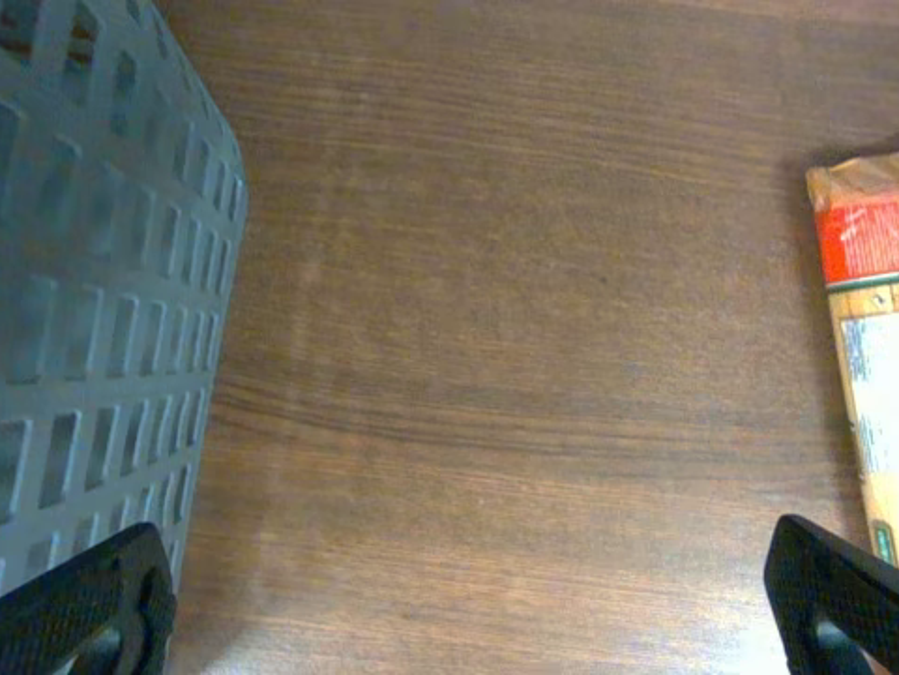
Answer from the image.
[request] In the wrist camera image, what side-to-side and up-down translation aligns the tool tip with the grey slotted basket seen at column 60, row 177?
[A] right 120 millimeters, up 37 millimeters
[B] left 120 millimeters, down 37 millimeters
[C] right 120 millimeters, down 37 millimeters
[D] left 120 millimeters, up 37 millimeters
[reply] [D] left 120 millimeters, up 37 millimeters
[request] How much does the wrist need to advance for the fingertips to be even with the grey slotted basket?
[A] 886 millimeters
[B] 218 millimeters
[C] 108 millimeters
[D] 440 millimeters
[reply] [C] 108 millimeters
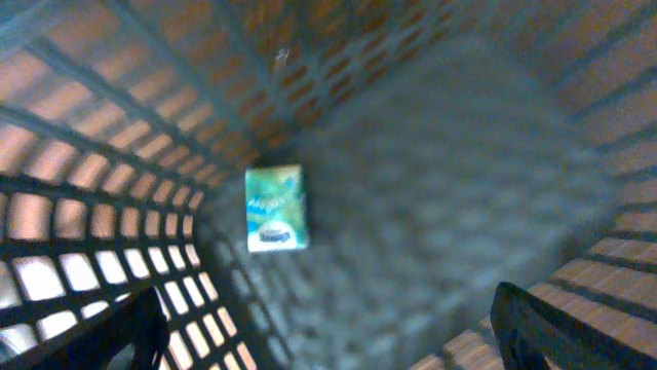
[request] How much does the wrist need to advance for the fingertips to be even with the green packet?
[A] 341 millimeters
[B] 181 millimeters
[reply] [B] 181 millimeters
